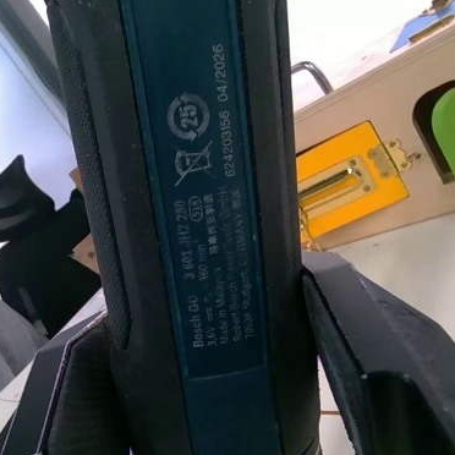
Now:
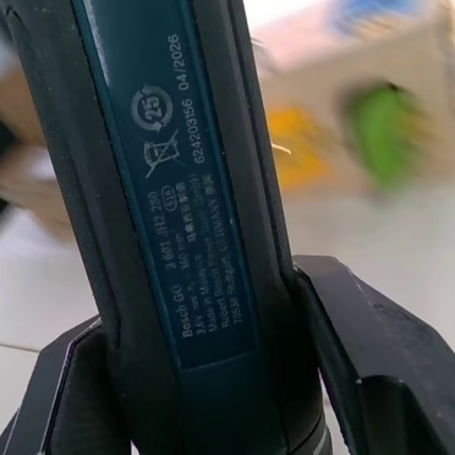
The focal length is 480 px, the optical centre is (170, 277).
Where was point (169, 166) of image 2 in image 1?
moved
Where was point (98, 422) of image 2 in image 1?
on the gripper
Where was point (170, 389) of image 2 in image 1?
on the gripper
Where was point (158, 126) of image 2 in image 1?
moved
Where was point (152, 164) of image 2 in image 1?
moved
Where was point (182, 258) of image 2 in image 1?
moved
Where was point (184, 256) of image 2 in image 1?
moved
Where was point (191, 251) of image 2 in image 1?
moved
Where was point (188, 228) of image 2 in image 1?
moved
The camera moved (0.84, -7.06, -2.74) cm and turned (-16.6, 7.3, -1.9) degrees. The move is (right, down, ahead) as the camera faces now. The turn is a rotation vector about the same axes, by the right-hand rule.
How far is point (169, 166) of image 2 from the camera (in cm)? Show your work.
Match in image 1: it moved, so can't triangulate
Depth by eye ~ 6.3 cm
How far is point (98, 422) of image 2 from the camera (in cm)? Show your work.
Match in image 1: it moves with the camera, so can't triangulate
Depth by eye ~ 7.3 cm
